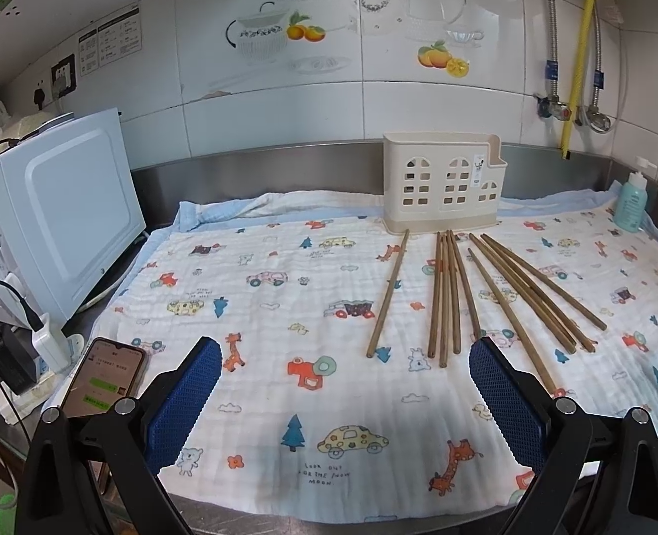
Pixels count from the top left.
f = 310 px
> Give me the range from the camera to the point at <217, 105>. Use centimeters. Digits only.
47.4
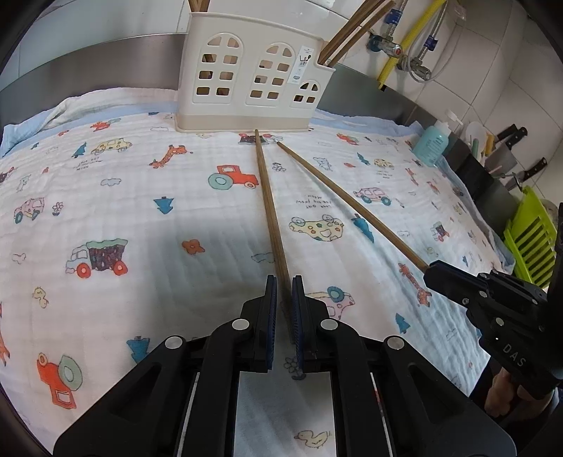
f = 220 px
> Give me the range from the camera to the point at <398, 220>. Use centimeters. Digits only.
22.9
